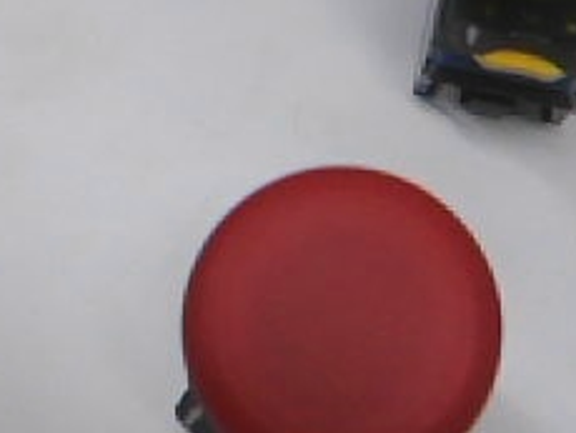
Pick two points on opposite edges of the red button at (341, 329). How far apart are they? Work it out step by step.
Physical span ≈ 3.8 cm
Edge pixels: (184, 329), (499, 329)
Apparent span = 499 − 184 = 315 px
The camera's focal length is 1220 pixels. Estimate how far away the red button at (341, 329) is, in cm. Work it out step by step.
Distance from the camera = focal length × physical span ÷ apparent span = 1220 × 3.8 ÷ 315 = 14.7 cm
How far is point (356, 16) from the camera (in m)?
0.237
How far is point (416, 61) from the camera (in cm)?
23.4
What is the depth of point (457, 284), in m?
0.147
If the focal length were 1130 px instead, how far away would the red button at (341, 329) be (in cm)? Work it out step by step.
Distance from the camera = focal length × physical span ÷ apparent span = 1130 × 3.8 ÷ 315 = 13.6 cm
